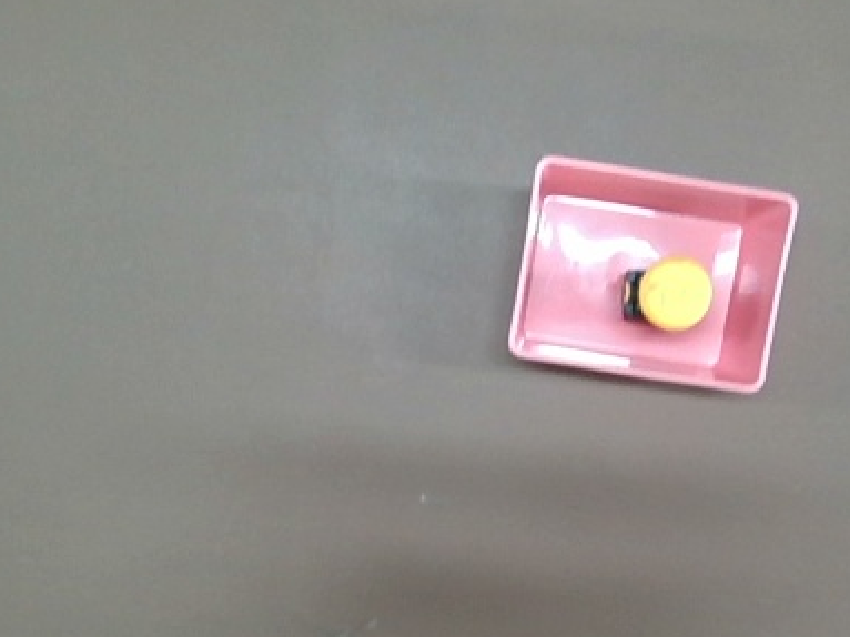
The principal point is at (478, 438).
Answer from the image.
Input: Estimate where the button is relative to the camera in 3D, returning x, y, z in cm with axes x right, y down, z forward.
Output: 10.1, -7.6, 45.2
